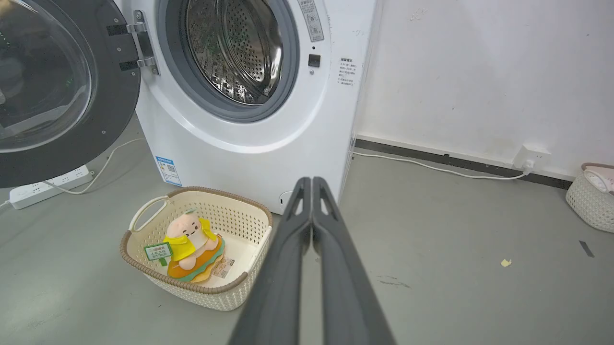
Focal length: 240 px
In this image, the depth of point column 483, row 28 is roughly 29.0in.
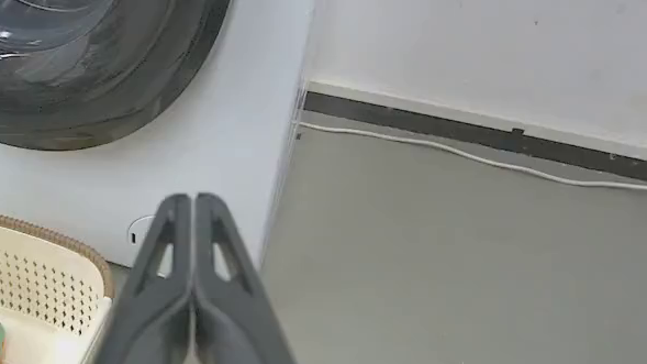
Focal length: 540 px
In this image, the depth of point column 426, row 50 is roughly 41.0in.
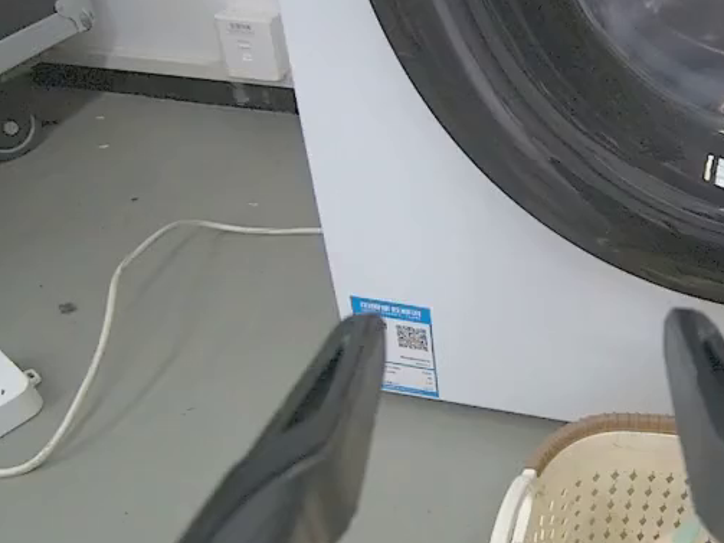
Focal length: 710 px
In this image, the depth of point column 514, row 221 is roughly 18.8in.
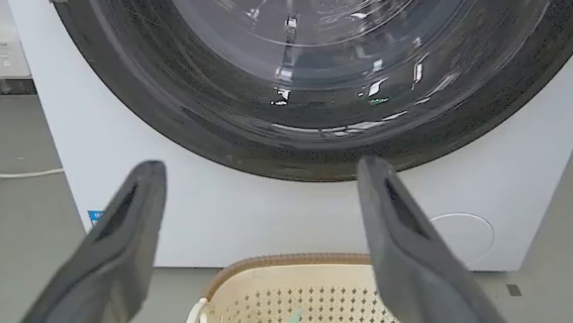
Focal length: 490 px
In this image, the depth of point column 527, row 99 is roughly 17.9in.
